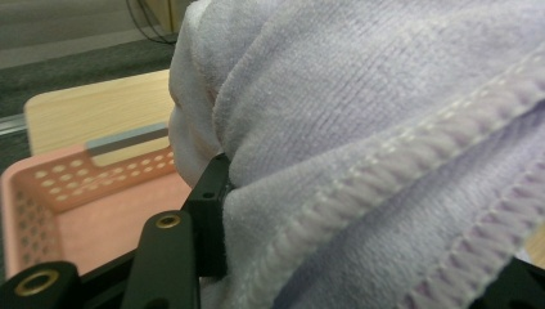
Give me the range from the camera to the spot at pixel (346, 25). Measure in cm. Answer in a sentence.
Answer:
I'd estimate 6.4 centimeters.
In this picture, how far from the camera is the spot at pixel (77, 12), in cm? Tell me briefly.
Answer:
About 119.4 centimeters from the camera.
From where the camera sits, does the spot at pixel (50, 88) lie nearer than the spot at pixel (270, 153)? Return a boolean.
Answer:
false
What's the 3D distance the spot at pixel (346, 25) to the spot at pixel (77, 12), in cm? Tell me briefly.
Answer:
Looks like 153.5 centimeters.
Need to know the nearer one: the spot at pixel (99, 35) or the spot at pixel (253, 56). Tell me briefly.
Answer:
Looks like the spot at pixel (253, 56).
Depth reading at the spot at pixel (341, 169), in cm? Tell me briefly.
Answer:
Around 5.6 centimeters.
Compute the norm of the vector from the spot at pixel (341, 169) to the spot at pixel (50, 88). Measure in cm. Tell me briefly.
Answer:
Just about 149.2 centimeters.
